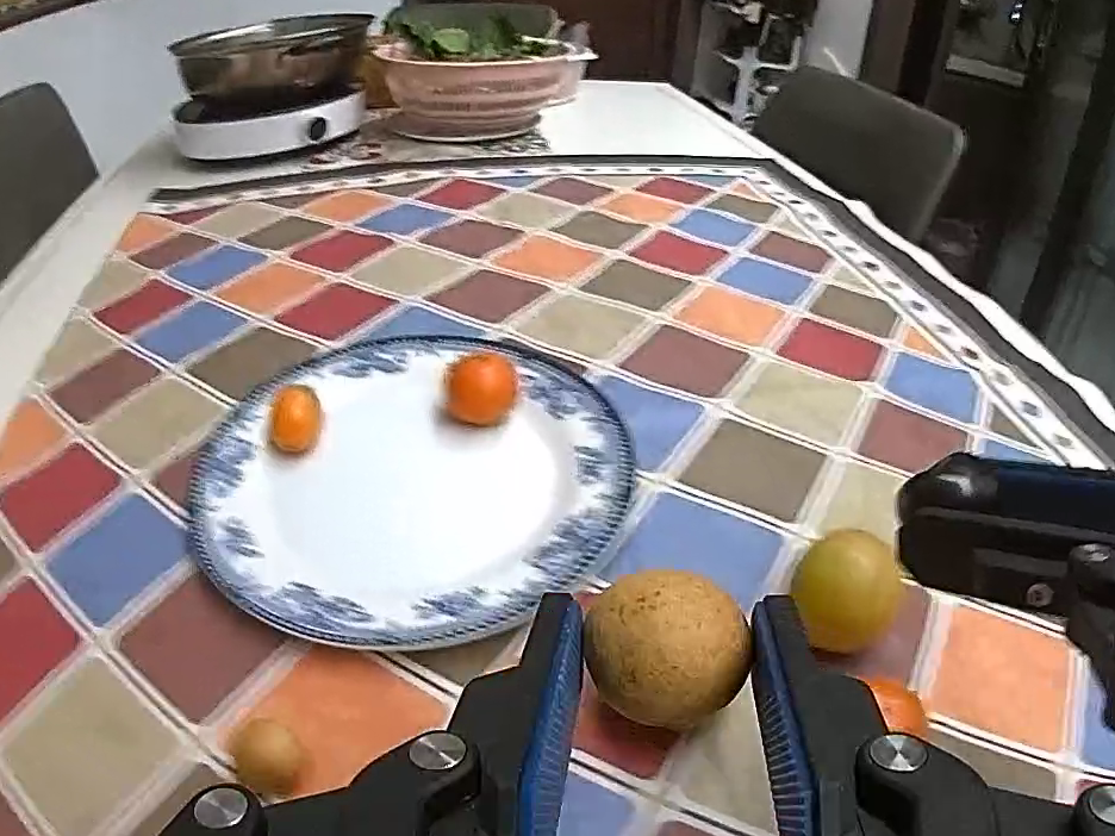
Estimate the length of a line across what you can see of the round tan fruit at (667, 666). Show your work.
Real size: about 2.7 cm
Edge pixels: (667, 569), (667, 732)
Size in the image = 732 - 569 = 163 px
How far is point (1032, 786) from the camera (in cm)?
24.1
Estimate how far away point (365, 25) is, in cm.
71.9
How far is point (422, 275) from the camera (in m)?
0.512
